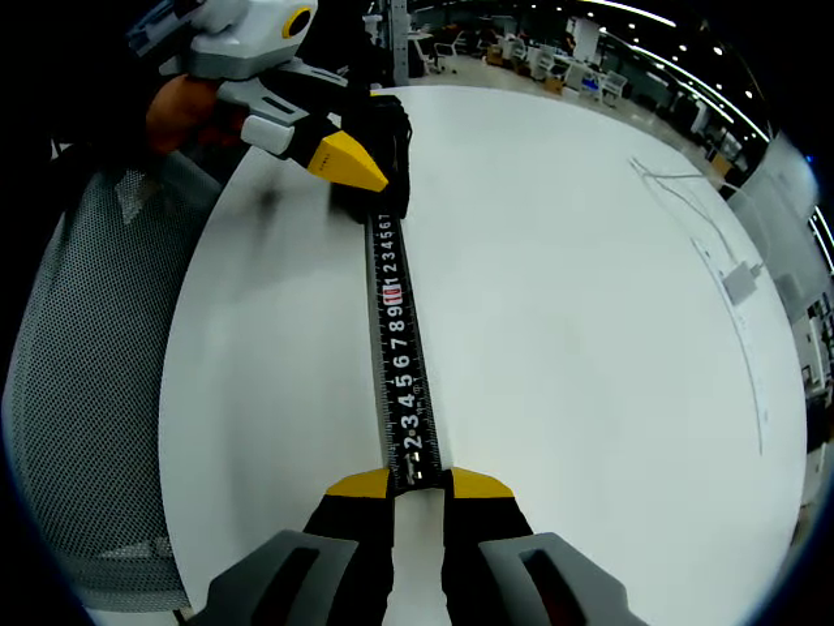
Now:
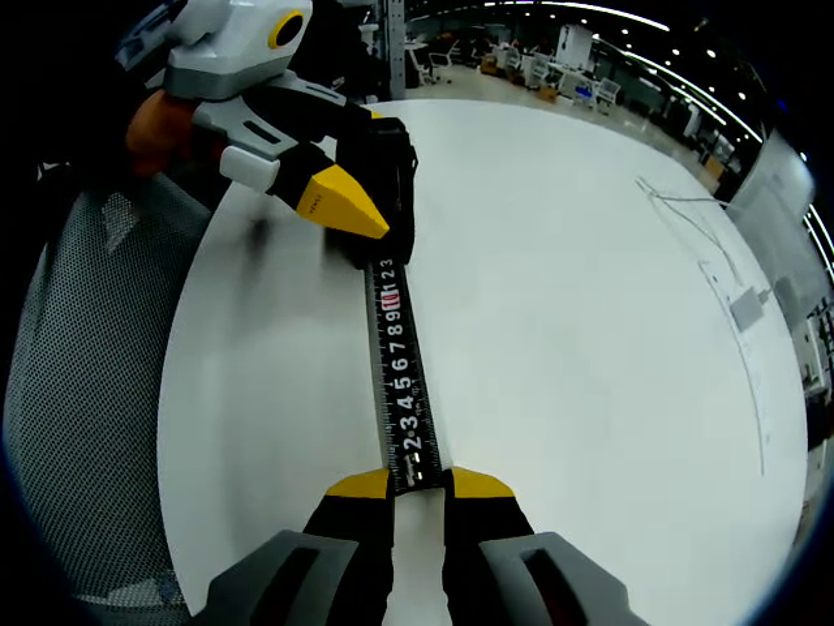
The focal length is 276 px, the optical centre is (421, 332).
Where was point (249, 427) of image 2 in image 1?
[247, 365]
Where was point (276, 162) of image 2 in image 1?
[292, 128]
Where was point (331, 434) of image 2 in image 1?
[323, 368]
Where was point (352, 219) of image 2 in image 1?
[356, 175]
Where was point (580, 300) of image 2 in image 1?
[565, 260]
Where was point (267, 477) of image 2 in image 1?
[260, 412]
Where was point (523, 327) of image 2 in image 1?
[507, 279]
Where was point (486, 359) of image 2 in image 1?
[471, 303]
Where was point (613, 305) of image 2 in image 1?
[598, 267]
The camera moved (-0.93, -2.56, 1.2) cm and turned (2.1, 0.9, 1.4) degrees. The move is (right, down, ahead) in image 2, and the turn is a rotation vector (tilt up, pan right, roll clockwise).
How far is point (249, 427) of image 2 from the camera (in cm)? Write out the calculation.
In image 1: (247, 365)
Lens distortion: too large to triangulate
Depth by eye ≈ 12.5 cm
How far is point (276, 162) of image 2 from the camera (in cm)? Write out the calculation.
In image 1: (292, 128)
Lens distortion: too large to triangulate
Depth by eye ≈ 10.4 cm
